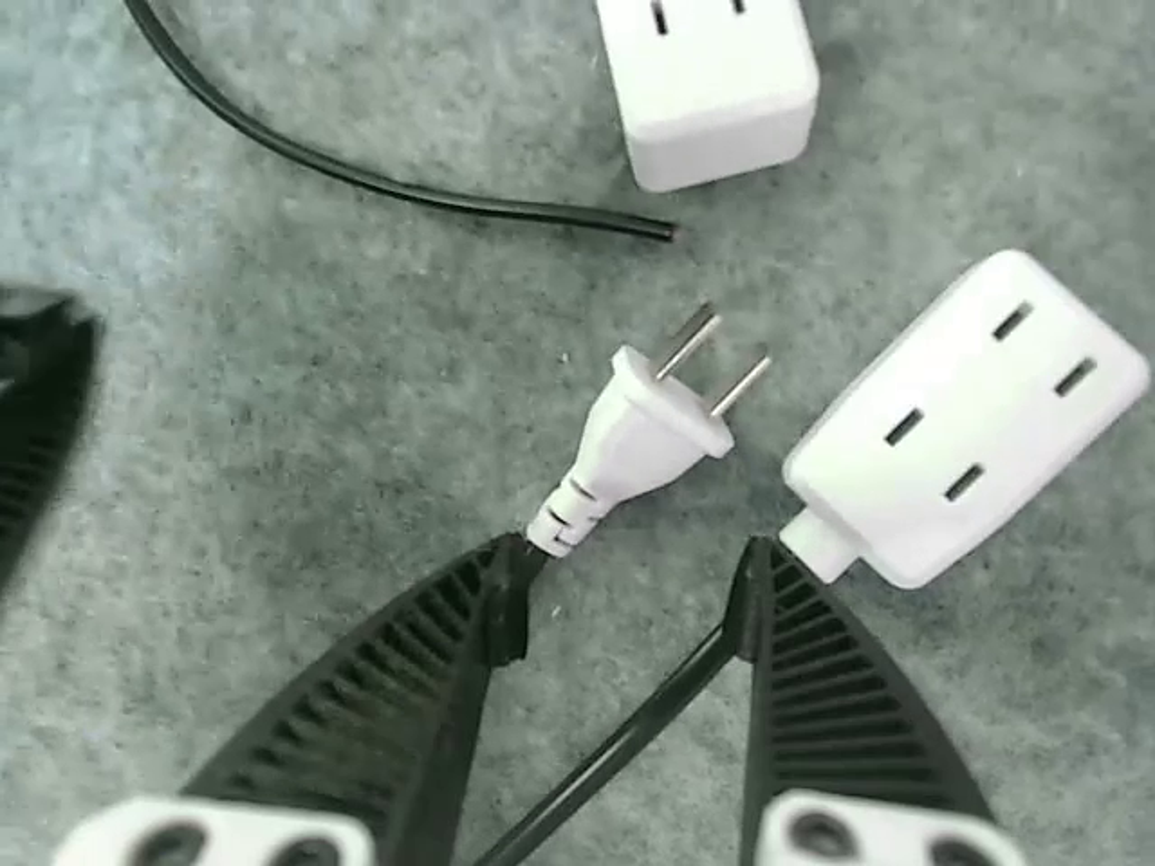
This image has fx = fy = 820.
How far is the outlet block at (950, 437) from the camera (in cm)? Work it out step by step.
True size ≈ 3.3 cm
Edges: (875, 358), (1019, 510)
Size in pixels = sqrt((1019 - 875)^2 + (510 - 358)^2) = 209 px
Depth = focal length * true size / size in pixels = 820 * 3.3 / 209 = 12.9 cm
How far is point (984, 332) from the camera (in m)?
0.133
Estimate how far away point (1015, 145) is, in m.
0.161
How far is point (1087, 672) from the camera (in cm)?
14.8
